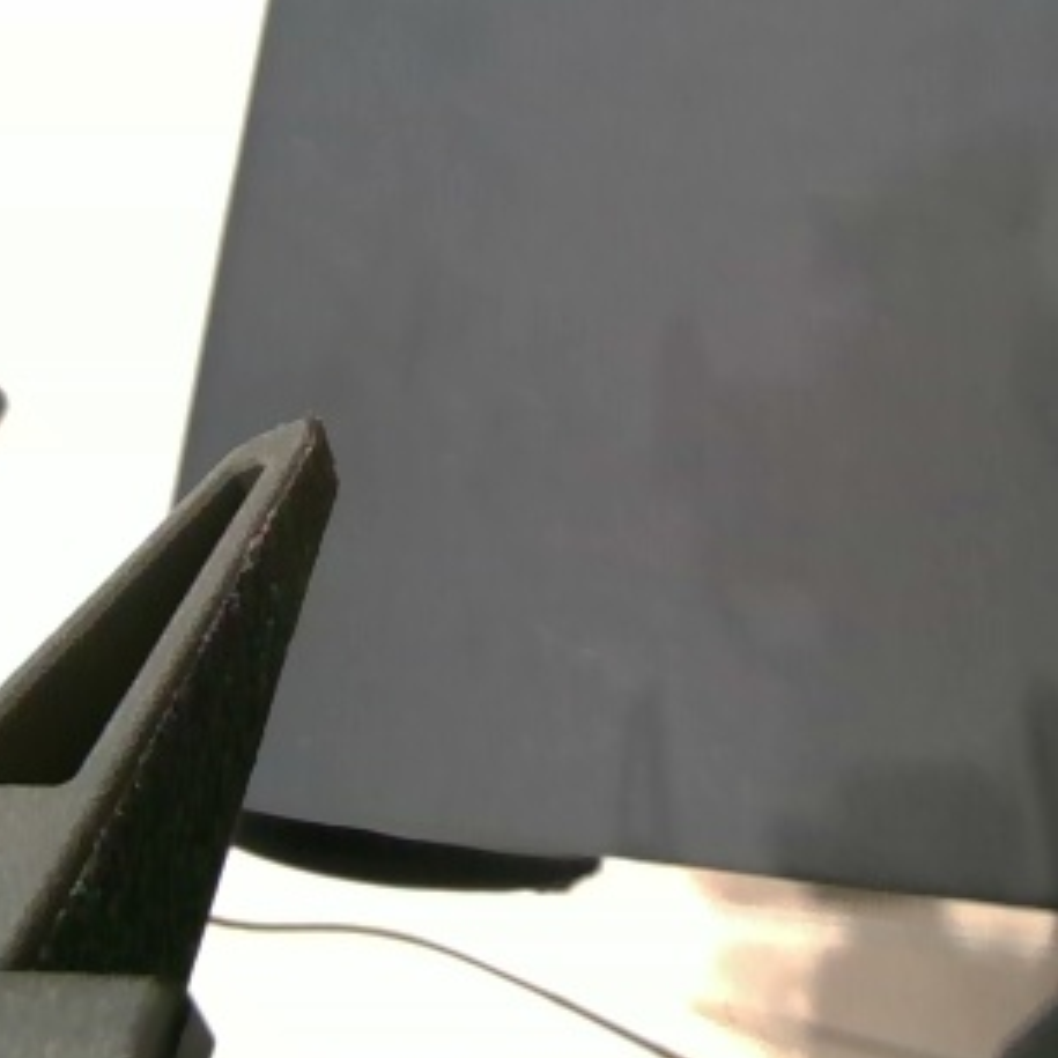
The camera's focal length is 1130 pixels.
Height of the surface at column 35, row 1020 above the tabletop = 25.1 cm
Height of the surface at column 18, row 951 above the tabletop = 24.8 cm
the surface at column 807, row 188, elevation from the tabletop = 0.0 cm
